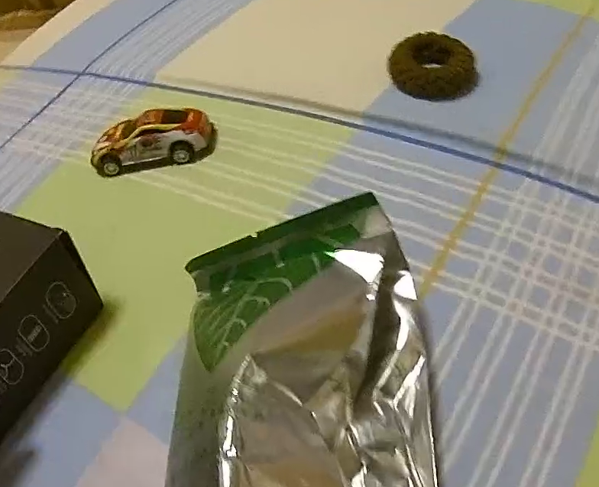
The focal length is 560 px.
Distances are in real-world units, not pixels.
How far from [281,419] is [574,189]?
0.568 feet

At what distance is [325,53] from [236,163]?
10.2cm

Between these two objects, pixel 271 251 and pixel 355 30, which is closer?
pixel 271 251

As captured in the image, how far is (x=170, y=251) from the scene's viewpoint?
0.24 m

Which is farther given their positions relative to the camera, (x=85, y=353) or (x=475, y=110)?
(x=475, y=110)

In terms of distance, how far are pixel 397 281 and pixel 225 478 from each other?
0.226 feet

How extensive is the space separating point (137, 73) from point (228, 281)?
0.25 m

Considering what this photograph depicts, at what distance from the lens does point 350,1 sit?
36.9 cm

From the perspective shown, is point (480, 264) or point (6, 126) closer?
point (480, 264)

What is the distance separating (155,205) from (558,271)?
17.7 cm

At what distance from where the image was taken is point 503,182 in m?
0.23

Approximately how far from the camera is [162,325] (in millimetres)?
213

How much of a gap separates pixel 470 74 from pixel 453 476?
20.2 cm

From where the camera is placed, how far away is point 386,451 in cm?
11.8

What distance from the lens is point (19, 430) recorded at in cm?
19.2

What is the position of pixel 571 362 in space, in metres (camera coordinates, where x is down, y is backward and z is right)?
(0.037, -0.174, 0.092)

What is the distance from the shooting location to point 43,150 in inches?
12.56

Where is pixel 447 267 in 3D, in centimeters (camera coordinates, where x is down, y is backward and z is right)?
(0.8, -20.9, 5.5)

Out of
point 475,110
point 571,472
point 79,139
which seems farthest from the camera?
point 79,139

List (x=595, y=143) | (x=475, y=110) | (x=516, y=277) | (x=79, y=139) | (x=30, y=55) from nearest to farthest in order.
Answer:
(x=516, y=277)
(x=595, y=143)
(x=475, y=110)
(x=79, y=139)
(x=30, y=55)

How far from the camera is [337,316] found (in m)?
0.14

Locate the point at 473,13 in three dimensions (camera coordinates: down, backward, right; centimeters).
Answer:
(-15.2, -33.6, 10.8)

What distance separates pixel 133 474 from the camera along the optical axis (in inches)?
6.80
